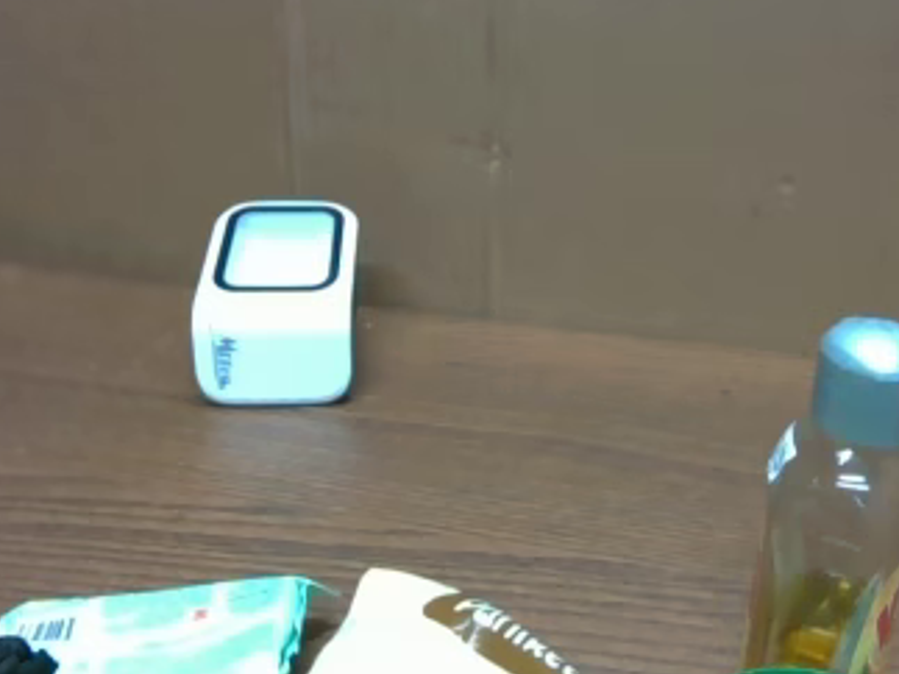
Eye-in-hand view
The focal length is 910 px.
**To push the white barcode scanner off the nearer of the photo's left and right edges, which side of it do I poke, right or left?**
right

**If the photo is trimmed a little at a time from the top, which of the white barcode scanner or the teal packet at (173,655) gets cut off first?**
the white barcode scanner

**Imagine arms parked at each side of the frame. Which arm, left or right, would need to stretch less to reach the white barcode scanner?**
left

**With focus locked on the white barcode scanner, does the teal packet at (173,655) sit behind the focus or in front of the focus?**
in front of the focus

